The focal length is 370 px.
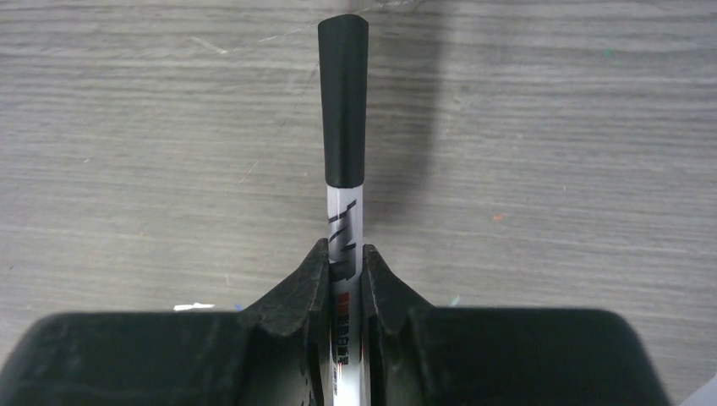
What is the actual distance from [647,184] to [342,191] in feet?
0.37

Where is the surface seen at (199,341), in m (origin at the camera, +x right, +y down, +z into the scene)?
(-0.014, 0.012, 0.033)

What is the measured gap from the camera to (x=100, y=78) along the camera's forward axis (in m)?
0.13

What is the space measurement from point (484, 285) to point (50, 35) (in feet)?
0.63

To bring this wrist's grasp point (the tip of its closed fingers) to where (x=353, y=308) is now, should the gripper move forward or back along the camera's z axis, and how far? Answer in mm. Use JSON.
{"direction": "back", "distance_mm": 37}

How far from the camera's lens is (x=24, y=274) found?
0.666ft

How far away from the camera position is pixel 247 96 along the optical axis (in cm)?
12.6

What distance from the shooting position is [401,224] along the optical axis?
15.3 centimetres

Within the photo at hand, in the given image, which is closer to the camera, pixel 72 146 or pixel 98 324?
pixel 98 324

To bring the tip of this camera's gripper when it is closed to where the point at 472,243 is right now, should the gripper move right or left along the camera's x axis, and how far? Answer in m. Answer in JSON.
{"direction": "right", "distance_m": 0.053}

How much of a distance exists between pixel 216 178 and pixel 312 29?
0.236 feet

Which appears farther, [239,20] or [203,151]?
[203,151]

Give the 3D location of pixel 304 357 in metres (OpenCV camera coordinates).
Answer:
(-0.009, 0.026, 0.063)

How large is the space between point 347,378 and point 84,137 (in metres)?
0.14

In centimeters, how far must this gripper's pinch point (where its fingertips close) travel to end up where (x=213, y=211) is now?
6.2

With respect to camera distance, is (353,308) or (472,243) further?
(472,243)

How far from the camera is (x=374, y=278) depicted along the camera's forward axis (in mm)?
103

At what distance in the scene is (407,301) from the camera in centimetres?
8.7

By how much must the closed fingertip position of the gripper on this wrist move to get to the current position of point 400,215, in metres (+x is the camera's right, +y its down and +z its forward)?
(0.022, -0.015, 0.001)

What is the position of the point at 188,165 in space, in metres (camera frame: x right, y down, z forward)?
(-0.067, -0.017, 0.146)

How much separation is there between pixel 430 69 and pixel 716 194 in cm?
11.3

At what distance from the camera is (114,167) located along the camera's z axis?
0.15 meters

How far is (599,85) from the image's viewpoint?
112mm

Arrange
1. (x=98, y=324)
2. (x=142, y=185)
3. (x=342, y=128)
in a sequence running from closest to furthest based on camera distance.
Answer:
1. (x=98, y=324)
2. (x=342, y=128)
3. (x=142, y=185)

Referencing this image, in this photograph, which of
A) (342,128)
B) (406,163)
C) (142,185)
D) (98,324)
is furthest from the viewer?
(142,185)

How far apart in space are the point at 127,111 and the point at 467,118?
0.403 feet

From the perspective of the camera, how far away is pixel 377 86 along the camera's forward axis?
0.391ft
